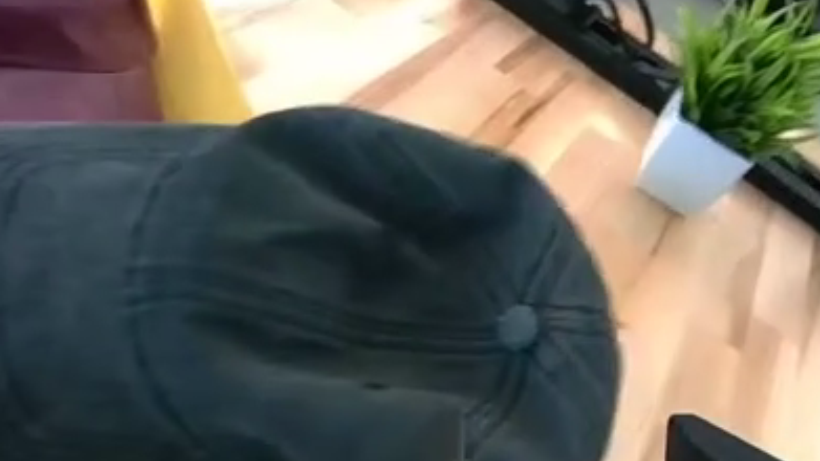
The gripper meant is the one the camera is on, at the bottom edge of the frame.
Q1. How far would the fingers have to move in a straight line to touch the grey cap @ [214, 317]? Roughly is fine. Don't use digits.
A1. Fourteen centimetres.

